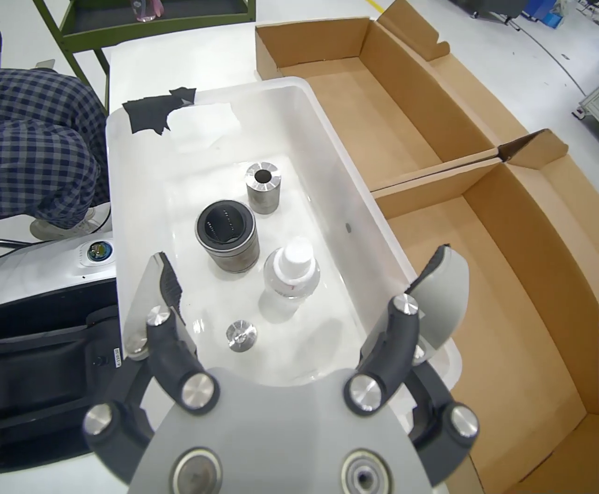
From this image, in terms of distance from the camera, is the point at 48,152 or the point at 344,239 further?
the point at 48,152

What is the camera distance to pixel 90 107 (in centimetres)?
47.2

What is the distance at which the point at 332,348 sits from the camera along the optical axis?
0.731 feet

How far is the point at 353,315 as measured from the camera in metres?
0.236

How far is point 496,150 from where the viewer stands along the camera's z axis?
25.4 centimetres

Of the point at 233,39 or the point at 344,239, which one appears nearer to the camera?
the point at 344,239

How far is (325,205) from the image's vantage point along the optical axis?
0.248 metres

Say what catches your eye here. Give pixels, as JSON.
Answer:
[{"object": "clear bin", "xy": [328, 126]}, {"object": "black ring", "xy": [227, 243]}, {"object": "tiny disc", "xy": [240, 334]}]

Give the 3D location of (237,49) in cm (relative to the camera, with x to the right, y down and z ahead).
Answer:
(-10.4, -35.4, 40.1)

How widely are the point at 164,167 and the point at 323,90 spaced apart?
28.3cm

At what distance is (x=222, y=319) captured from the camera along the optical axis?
224 millimetres

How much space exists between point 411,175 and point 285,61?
31.4 cm

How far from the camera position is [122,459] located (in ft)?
0.179

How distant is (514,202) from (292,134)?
28.1 centimetres

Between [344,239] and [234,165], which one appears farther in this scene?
[234,165]

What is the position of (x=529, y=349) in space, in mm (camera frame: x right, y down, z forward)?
(275, 128, 231)

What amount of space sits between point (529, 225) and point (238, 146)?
358 mm

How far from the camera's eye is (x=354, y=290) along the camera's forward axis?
9.39 inches
